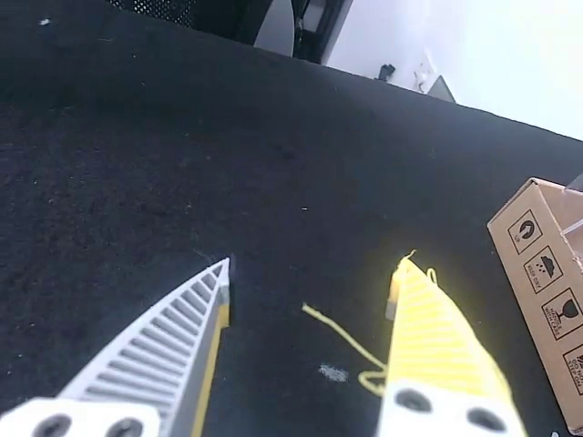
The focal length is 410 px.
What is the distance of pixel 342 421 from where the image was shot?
0.610 feet

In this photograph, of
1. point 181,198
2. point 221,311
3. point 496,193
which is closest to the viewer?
point 221,311

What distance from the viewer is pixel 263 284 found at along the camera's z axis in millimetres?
220

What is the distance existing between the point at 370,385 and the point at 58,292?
0.151m

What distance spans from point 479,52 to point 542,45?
284 millimetres

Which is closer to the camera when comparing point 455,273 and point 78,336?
point 78,336

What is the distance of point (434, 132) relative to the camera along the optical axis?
380mm

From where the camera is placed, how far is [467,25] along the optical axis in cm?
143.5

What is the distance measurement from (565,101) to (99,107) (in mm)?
1081

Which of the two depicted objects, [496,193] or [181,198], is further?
[496,193]

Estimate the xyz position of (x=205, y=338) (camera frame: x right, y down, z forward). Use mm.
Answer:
(-18, 30, 99)

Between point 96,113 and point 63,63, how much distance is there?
0.055 m

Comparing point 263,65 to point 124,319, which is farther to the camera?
point 263,65

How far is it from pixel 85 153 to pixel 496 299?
0.879 ft

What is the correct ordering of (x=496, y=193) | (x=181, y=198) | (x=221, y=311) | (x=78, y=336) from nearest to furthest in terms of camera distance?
(x=221, y=311), (x=78, y=336), (x=181, y=198), (x=496, y=193)

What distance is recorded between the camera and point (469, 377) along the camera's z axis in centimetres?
8.3

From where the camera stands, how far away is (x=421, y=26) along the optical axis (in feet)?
5.452

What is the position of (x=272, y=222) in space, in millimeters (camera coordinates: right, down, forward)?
(-4, 6, 251)

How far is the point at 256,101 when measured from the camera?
0.328 meters

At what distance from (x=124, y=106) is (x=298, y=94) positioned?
144 mm

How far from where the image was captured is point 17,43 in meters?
0.283

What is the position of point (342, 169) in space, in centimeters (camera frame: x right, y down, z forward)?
(4.5, -3.1, 30.4)

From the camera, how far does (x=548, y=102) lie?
103.2 centimetres
